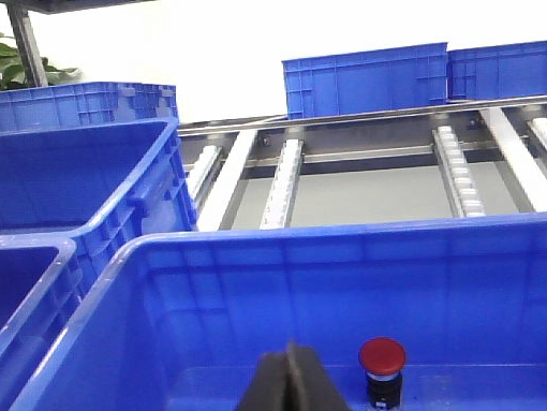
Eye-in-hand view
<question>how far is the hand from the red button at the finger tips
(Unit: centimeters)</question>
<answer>Around 33.7 centimeters to the red button.</answer>
